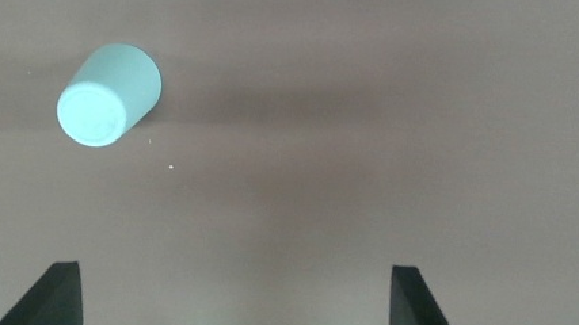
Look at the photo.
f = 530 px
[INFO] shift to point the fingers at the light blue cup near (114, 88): left by 11.5 cm, up by 2.9 cm
